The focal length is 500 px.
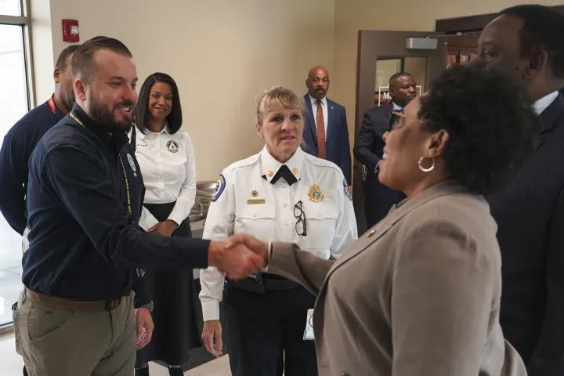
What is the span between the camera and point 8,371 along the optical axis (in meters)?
2.91

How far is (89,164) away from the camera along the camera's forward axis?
1.46 metres

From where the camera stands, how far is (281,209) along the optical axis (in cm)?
187

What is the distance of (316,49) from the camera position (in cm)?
556

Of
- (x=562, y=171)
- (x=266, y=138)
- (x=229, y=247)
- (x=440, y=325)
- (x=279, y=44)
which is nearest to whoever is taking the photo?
(x=440, y=325)

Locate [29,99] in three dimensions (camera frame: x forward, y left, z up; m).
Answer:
(3.54, 1.78, 0.63)

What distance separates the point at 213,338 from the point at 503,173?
1.33 meters

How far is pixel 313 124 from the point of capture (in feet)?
15.0

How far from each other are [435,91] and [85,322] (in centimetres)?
123

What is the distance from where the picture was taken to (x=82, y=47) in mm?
1604

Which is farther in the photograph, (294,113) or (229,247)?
(294,113)

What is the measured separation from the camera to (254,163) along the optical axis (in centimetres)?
195

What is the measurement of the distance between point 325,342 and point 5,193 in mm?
1751

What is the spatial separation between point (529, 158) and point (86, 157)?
1.20 metres

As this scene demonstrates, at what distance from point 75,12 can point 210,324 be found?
2612 millimetres

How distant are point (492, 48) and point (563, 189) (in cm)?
42

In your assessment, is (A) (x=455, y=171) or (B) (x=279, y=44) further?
(B) (x=279, y=44)

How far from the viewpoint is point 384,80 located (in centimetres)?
536

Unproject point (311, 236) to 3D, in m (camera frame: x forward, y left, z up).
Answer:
(1.84, -0.11, -0.18)

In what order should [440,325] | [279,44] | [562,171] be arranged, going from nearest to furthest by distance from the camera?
[440,325]
[562,171]
[279,44]

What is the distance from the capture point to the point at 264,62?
197 inches

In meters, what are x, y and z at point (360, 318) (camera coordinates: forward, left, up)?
(1.03, -0.16, -0.27)

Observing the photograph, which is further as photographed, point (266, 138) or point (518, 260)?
point (266, 138)
